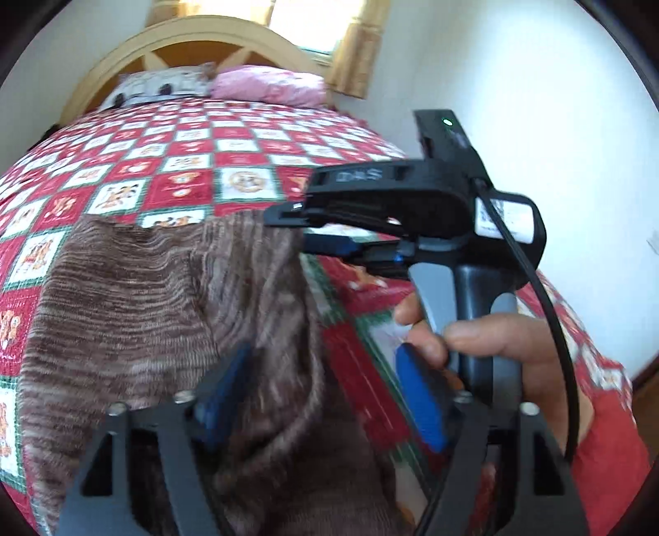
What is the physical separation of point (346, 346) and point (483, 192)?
5.06 inches

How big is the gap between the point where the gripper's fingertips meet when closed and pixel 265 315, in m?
0.037

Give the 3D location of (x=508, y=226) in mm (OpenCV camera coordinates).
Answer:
(84, -25, 89)

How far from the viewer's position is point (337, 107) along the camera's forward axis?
1.461 metres

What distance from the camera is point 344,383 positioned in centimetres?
14.8

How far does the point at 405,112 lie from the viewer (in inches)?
63.77

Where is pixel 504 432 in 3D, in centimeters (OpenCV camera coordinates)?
(6.3, 5.2, 5.8)

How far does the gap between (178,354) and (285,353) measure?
0.186 ft

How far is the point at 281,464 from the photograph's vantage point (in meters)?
0.089

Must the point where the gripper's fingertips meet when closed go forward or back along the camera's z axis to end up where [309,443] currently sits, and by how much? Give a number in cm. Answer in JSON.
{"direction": "back", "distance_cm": 2.8}

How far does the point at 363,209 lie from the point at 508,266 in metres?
0.082

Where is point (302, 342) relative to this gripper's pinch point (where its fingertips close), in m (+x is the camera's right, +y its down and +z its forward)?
(-0.011, -0.001, 0.005)

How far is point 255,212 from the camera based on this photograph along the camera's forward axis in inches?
7.74

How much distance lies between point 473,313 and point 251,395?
113 mm

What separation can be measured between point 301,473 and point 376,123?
209.3 cm

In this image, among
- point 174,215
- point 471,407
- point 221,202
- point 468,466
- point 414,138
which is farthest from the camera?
point 414,138

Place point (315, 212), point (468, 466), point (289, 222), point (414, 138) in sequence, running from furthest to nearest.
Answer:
1. point (414, 138)
2. point (289, 222)
3. point (315, 212)
4. point (468, 466)

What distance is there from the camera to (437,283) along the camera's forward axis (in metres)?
0.123

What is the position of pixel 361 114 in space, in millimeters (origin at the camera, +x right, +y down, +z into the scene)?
(291, -1237, 1559)

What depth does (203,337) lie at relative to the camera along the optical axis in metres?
0.122

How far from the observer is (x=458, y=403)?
7.1 centimetres

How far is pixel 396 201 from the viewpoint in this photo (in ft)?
0.362

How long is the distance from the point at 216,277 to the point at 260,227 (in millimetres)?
58

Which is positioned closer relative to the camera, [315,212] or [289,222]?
[315,212]

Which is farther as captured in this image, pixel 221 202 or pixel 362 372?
pixel 221 202

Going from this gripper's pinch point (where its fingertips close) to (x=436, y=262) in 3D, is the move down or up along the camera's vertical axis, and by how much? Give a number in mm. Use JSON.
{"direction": "up", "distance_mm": 45}

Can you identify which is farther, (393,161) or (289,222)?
(289,222)
